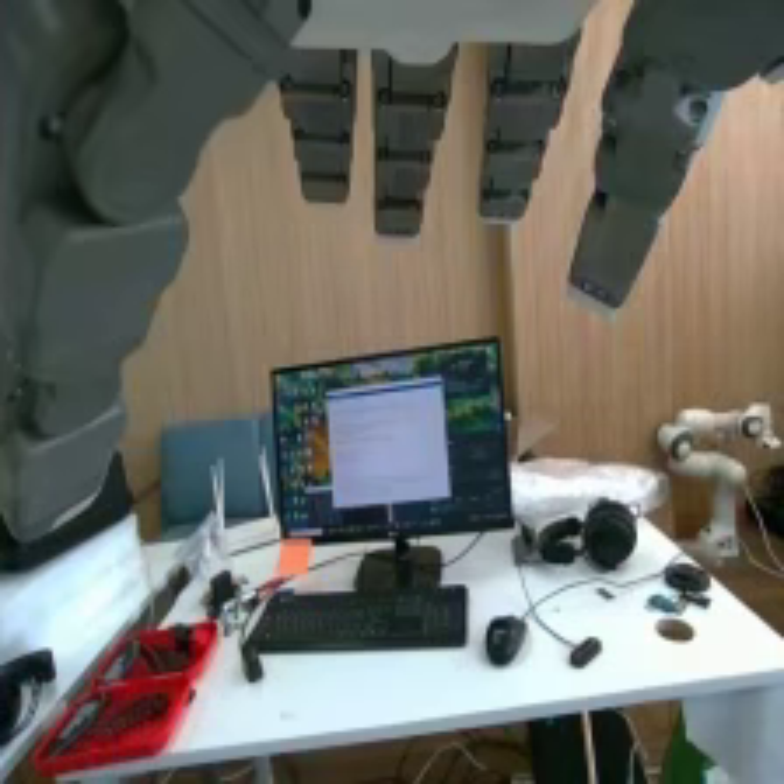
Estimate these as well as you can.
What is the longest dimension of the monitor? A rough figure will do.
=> ~531 mm
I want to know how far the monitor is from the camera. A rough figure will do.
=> ~1103 mm
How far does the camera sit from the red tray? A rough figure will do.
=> ~851 mm
